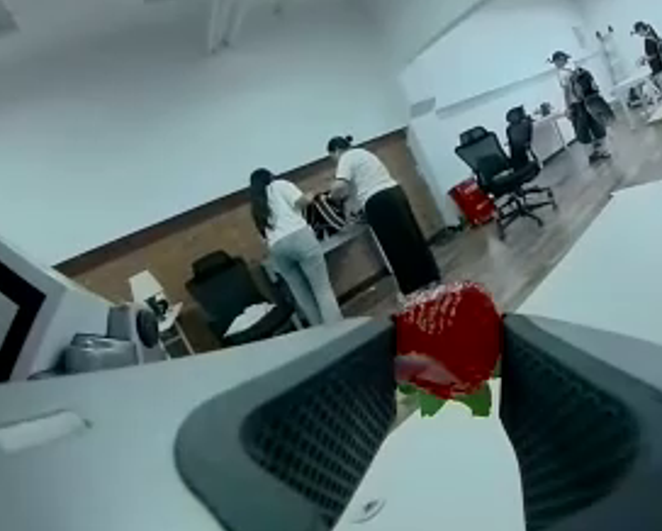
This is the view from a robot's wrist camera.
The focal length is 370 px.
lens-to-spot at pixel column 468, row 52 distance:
413cm
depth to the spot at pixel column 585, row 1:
399cm
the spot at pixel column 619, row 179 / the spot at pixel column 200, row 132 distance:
411cm
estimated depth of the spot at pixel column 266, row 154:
344cm
